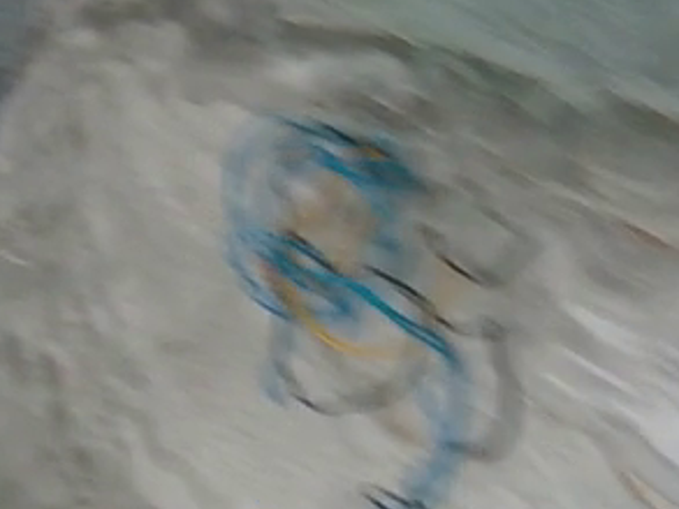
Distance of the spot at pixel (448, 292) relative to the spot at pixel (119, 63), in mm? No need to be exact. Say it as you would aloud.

two hundred eighty-six millimetres

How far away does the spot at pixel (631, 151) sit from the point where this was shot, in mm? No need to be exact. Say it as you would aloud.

three hundred twenty-one millimetres

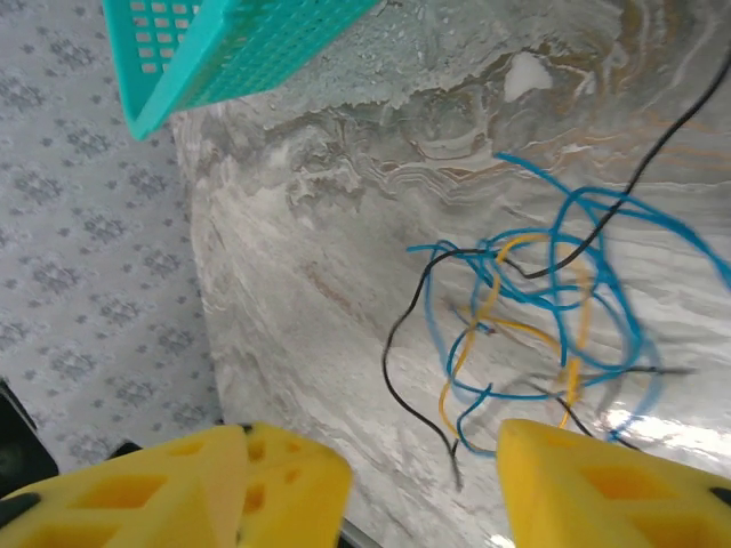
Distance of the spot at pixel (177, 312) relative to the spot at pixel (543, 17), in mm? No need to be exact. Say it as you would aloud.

six hundred eighteen millimetres

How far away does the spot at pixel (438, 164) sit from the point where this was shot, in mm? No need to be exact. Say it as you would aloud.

two hundred twenty-seven millimetres

